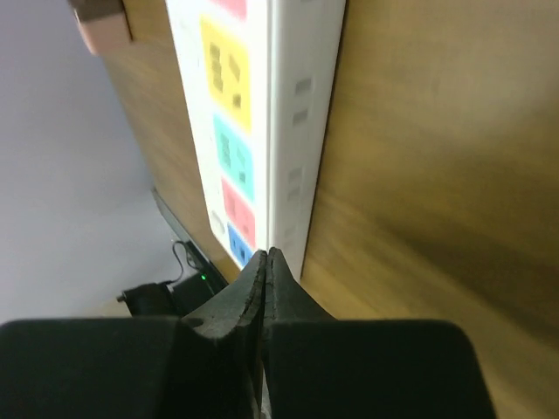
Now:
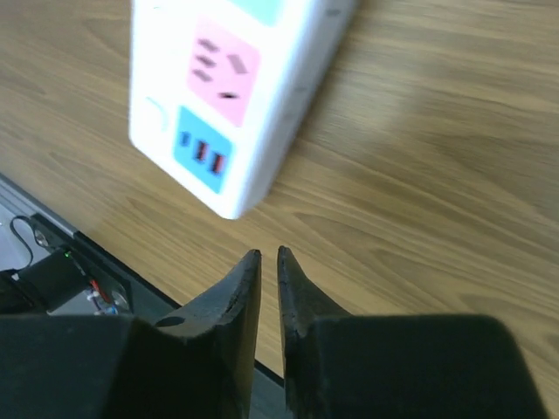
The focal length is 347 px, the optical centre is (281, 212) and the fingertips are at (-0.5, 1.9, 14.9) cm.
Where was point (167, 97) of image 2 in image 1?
[220, 214]
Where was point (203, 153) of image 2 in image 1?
[243, 253]
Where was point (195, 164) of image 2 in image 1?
[242, 260]
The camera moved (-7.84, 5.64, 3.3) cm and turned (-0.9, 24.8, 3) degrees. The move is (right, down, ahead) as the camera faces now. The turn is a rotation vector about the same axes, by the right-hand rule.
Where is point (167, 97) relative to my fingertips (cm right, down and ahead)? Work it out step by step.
In image 1: (220, 214)
Lens distortion: small
Without the rotation = (220, 214) rotated by (0.9, -24.8, -3) degrees = (40, 217)
Disparity in x = 40 - 167 = -127 px
Pixels from centre = 40 - 281 = -241 px
Depth = (focal length * move right - pixels from centre * move ahead) / disparity = (347 * (-7.84) - (-241) * 3.3) / (-127) = (-2720.48 - (-795.3)) / (-127) = -1925.18 / (-127) = 15.2 cm
Right of the camera = (x - centre x) * depth / focal length = (167 - 281) * 15.2 / 347 = -5.0 cm
Down from the camera = (y - centre y) * depth / focal length = (97 - 212) * 15.2 / 347 = -5.0 cm
From the fingertips = (right, down, depth) - fingertips = (-5.0, -5.0, 15.2) - (-0.5, 1.9, 14.9) = (-4.5, -6.9, 0.3) cm
Is that point where the fingertips would close? no
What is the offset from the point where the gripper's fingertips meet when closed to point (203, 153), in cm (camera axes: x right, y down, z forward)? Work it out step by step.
In image 1: (243, 253)
Lens distortion: small
Without the rotation = (243, 253) rotated by (0.9, -24.8, -3) degrees = (75, 260)
Disparity in x = 75 - 203 = -128 px
Pixels from centre = 75 - 281 = -206 px
Depth = (focal length * move right - pixels from centre * move ahead) / disparity = (347 * (-7.84) - (-206) * 3.3) / (-128) = (-2720.48 - (-679.8)) / (-128) = -2040.68 / (-128) = 15.9 cm
Right of the camera = (x - centre x) * depth / focal length = (203 - 281) * 15.9 / 347 = -3.6 cm
Down from the camera = (y - centre y) * depth / focal length = (153 - 212) * 15.9 / 347 = -2.7 cm
From the fingertips = (right, down, depth) - fingertips = (-3.6, -2.7, 15.9) - (-0.5, 1.9, 14.9) = (-3.1, -4.6, 1.0) cm
Is that point where the fingertips would close? no
